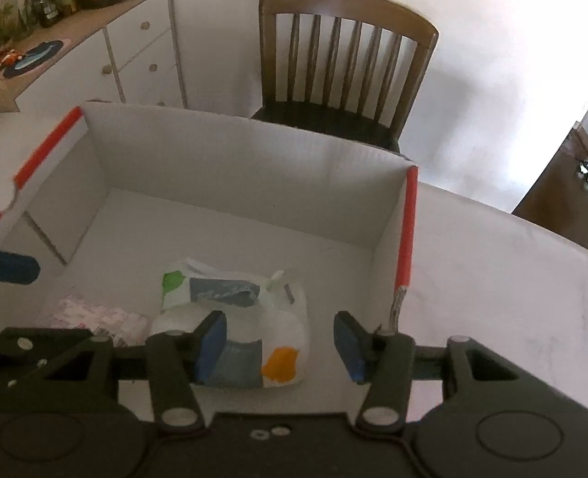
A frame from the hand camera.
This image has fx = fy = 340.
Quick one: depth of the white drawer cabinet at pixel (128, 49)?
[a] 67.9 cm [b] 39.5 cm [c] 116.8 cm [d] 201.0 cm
[a] 67.9 cm
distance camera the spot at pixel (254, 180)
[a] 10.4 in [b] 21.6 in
[a] 10.4 in
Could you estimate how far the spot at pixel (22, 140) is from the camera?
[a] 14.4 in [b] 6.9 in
[a] 14.4 in
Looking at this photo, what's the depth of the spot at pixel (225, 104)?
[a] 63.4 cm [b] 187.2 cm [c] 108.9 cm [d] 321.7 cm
[c] 108.9 cm
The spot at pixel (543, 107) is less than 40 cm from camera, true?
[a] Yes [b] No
[b] No
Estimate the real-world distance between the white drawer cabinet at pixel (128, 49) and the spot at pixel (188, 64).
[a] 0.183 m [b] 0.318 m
[b] 0.318 m
